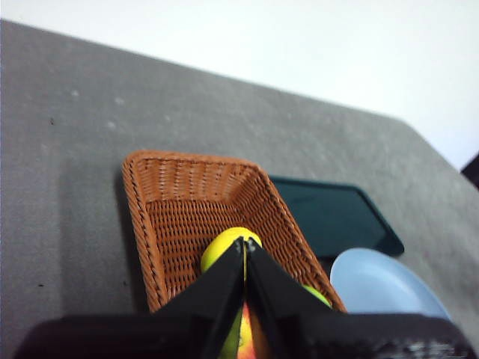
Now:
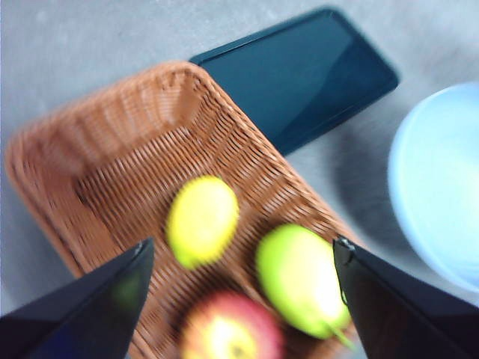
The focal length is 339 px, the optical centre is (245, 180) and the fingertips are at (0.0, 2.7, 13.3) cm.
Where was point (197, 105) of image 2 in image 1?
[252, 193]
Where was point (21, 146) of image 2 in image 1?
[137, 155]
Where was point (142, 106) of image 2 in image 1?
[215, 178]
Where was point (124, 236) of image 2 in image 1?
[166, 248]
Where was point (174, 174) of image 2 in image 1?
[217, 230]
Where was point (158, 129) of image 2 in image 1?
[216, 200]
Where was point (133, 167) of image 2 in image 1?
[190, 210]
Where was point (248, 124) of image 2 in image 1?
[287, 212]
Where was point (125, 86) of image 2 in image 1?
[212, 158]
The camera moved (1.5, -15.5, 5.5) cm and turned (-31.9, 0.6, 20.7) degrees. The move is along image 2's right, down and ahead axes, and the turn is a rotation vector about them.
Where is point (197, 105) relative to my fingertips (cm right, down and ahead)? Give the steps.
Match in image 1: (252, 193)
Lens distortion: small
Without the rotation = (252, 193) rotated by (31.9, -0.6, -20.7) degrees = (216, -12)
Shift in y = -12 - 105 = -117 px
Pixels from centre = -12 - 180 = -192 px
Depth = (focal length × move down - pixels from centre × move ahead) / shift = (339 × (-15.5) - (-192) × 5.5) / (-117) = (-5254.5 - (-1056)) / (-117) = -4198.5 / (-117) = 35.9 cm
Right of the camera = (x - centre x) × depth / focal length = (197 - 245) × 35.9 / 339 = -5.1 cm
Down from the camera = (y - centre y) × depth / focal length = (105 - 180) × 35.9 / 339 = -7.9 cm
Offset = (right, down, depth) - fingertips = (-5.1, -7.9, 35.9) - (0.0, 2.7, 13.3) = (-5.1, -10.6, 22.6) cm
Between the fingers? no
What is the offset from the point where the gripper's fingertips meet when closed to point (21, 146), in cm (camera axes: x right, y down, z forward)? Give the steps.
Match in image 1: (137, 155)
Lens distortion: small
Without the rotation = (137, 155) rotated by (31.9, -0.6, -20.7) degrees = (72, -8)
Shift in y = -8 - 146 = -154 px
Pixels from centre = -8 - 180 = -188 px
Depth = (focal length × move down - pixels from centre × move ahead) / shift = (339 × (-15.5) - (-188) × 5.5) / (-154) = (-5254.5 - (-1034)) / (-154) = -4220.5 / (-154) = 27.4 cm
Right of the camera = (x - centre x) × depth / focal length = (21 - 245) × 27.4 / 339 = -18.1 cm
Down from the camera = (y - centre y) × depth / focal length = (146 - 180) × 27.4 / 339 = -2.7 cm
Offset = (right, down, depth) - fingertips = (-18.1, -2.7, 27.4) - (0.0, 2.7, 13.3) = (-18.1, -5.4, 14.1) cm
Between the fingers? no
